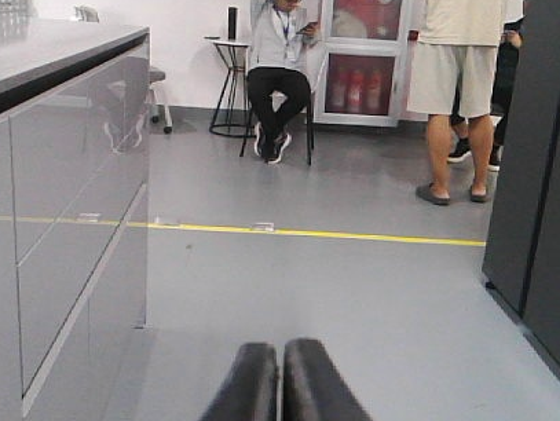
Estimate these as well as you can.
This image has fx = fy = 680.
Query: For this image, is pixel <531, 413> less than 1.4 meters away from the camera?
Result: no
Query: Which is at a greater distance from the camera, pixel <394, 314> or pixel <424, 271>?
Result: pixel <424, 271>
Query: In terms of distance from the camera, does pixel <209, 198> exceed pixel <150, 391>?
Result: yes
Query: Does pixel <79, 286> or pixel <127, 263> sit farther from the camera?
Result: pixel <127, 263>
Query: Now find how far pixel <531, 413> is from pixel <424, 271>. (Unit: meters)
Result: 0.91 meters
Query: Calculate the distance from pixel <209, 198> to pixel <79, 286>. (Unit: meters)
Result: 2.24 meters
